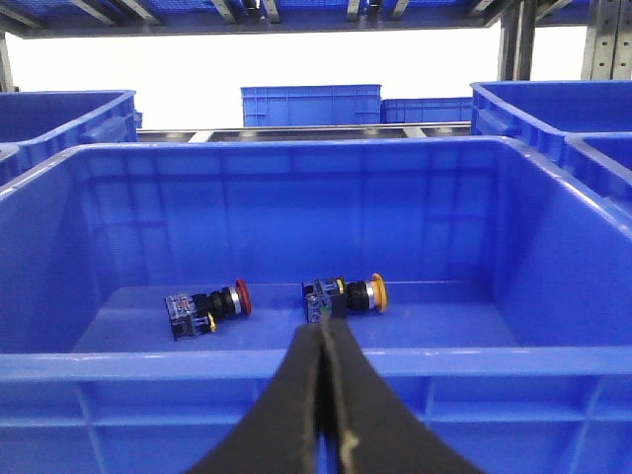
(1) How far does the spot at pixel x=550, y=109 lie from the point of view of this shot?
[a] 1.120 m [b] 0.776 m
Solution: b
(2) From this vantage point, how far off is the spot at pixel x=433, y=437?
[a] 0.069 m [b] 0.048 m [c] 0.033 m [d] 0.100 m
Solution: a
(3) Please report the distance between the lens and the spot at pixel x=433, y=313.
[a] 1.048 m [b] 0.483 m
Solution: b
